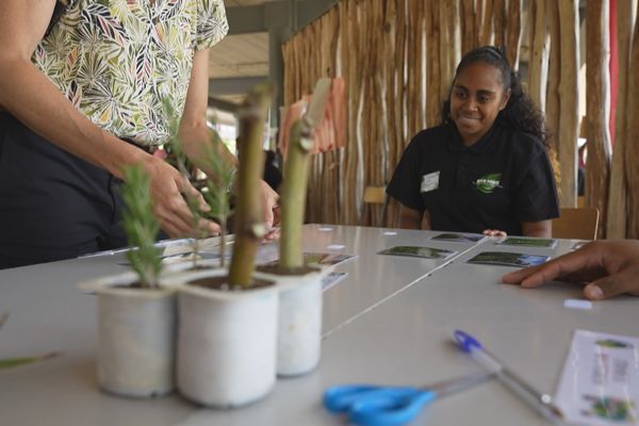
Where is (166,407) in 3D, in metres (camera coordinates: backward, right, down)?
(-0.42, -0.12, 0.16)

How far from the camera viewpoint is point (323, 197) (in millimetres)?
5301

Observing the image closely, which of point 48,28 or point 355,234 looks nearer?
point 48,28

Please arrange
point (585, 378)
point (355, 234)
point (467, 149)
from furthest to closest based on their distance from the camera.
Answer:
point (467, 149)
point (355, 234)
point (585, 378)

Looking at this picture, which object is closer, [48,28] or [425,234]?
[48,28]

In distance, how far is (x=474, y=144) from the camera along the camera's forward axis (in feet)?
7.39

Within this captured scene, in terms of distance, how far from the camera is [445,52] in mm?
3422

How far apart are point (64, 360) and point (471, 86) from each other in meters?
1.99

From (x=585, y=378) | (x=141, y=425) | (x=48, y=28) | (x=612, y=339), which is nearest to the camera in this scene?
(x=141, y=425)

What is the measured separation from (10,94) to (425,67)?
3238 mm

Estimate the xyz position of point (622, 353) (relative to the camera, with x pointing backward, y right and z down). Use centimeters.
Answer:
(-56, 33, 15)

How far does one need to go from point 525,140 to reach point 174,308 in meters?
2.04

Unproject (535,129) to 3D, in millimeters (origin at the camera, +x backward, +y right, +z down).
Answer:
(-2260, 934, -362)

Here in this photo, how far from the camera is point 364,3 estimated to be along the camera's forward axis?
4.32 m

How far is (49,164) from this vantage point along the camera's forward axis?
115 cm

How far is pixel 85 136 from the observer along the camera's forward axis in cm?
84

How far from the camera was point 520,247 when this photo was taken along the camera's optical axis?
1389 mm

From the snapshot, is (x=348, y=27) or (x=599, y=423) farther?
(x=348, y=27)

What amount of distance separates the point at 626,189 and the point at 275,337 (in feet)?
7.93

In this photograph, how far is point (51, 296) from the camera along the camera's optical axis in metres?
0.78

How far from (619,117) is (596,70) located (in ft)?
0.82

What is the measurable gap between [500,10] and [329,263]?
249 centimetres

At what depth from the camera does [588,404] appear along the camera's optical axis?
17.0 inches
